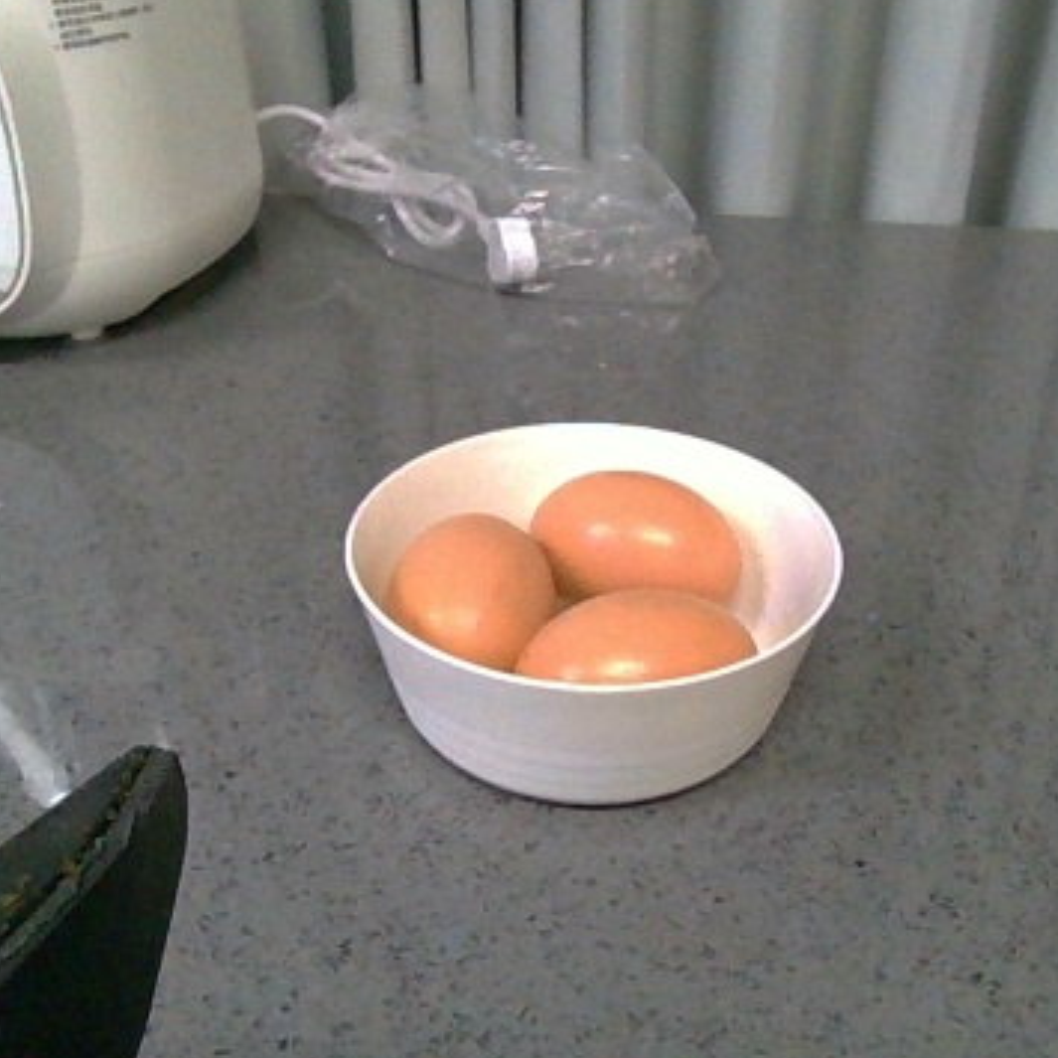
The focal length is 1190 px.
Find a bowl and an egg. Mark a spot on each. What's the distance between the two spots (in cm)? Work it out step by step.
Bowl: pixel (558, 743), depth ≈ 25.1 cm
Egg: pixel (651, 633), depth ≈ 25.7 cm
Difference across the image ≈ 3.0 cm
Depth difference = 25.7 − 25.1 = 0.6 cm
Distance = √(difference across the image² + depth difference²) = √(3.0² + 0.6²) = 3.1 cm
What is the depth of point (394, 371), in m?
0.488
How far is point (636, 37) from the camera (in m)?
0.641
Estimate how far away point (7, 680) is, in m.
0.309
